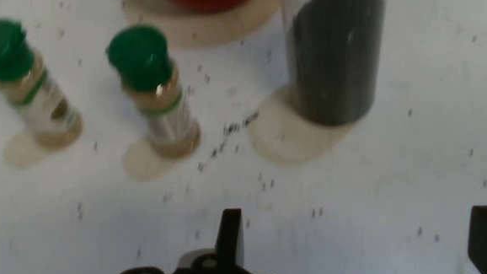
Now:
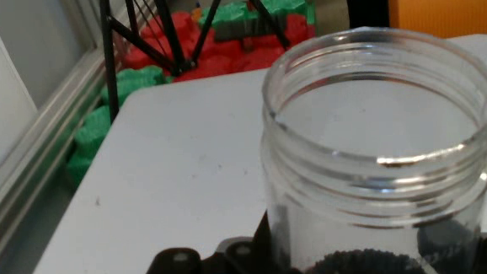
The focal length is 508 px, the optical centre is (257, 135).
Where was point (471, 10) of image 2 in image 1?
out of view
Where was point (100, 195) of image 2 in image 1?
out of view
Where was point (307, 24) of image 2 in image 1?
out of view
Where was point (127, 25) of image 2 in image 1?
out of view
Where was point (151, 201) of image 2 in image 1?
out of view
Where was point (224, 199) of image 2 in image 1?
out of view
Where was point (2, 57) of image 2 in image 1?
out of view
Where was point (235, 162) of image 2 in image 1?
out of view
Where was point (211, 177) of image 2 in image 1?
out of view
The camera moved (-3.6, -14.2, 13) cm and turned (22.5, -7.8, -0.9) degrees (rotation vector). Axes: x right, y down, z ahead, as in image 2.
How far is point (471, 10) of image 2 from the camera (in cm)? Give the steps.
In image 1: out of view, so can't triangulate
Depth ≈ 82.0 cm
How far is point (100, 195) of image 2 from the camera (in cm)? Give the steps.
In image 1: out of view, so can't triangulate
Depth ≈ 64.3 cm
